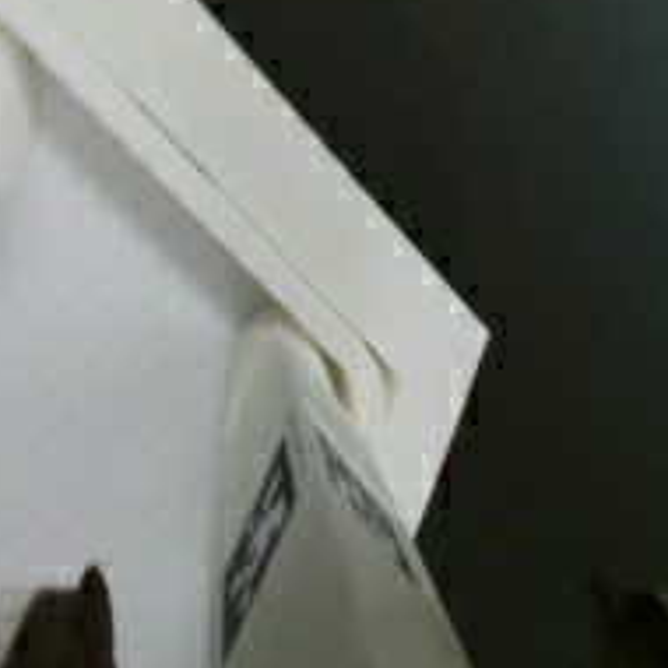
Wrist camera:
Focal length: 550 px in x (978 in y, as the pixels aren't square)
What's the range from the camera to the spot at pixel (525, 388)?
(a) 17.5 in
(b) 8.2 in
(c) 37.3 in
b

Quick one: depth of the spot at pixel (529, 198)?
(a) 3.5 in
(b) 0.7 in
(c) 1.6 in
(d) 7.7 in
d

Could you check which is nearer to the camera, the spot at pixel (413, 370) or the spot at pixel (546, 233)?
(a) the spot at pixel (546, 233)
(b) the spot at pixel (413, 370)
b

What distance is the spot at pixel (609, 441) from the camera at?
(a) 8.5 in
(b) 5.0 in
a

